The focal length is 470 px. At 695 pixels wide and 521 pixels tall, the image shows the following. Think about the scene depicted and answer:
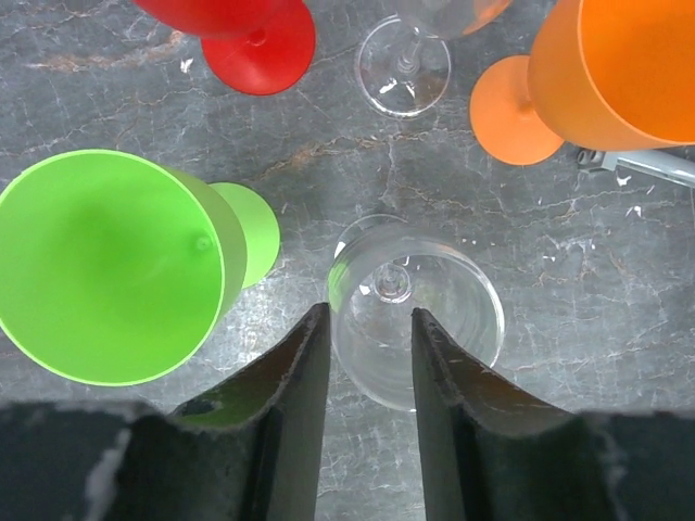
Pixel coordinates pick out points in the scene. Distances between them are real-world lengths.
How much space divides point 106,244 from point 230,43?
0.165 m

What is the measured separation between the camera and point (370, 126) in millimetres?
322

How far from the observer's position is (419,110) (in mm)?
319

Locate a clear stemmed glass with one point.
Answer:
[378, 337]

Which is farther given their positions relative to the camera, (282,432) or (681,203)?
(681,203)

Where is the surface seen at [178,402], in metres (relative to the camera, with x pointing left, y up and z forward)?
(0.121, -0.102, 0.346)

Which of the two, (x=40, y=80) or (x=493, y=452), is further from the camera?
(x=40, y=80)

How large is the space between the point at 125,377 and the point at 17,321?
0.042 metres

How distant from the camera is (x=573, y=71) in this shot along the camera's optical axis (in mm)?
167

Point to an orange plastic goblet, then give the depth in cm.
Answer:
(671, 71), 20.4 cm

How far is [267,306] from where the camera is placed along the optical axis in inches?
13.29

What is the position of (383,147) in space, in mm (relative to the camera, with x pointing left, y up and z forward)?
(-26, 78, 324)

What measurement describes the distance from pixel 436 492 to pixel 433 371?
2.4cm

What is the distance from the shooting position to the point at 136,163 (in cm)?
16.8

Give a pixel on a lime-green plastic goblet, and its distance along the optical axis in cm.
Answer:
(106, 266), 22.2 cm

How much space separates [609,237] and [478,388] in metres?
0.302

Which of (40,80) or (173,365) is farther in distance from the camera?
(40,80)

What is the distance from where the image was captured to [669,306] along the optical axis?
0.338 meters

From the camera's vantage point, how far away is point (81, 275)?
0.207 meters

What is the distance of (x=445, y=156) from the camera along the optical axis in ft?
1.065
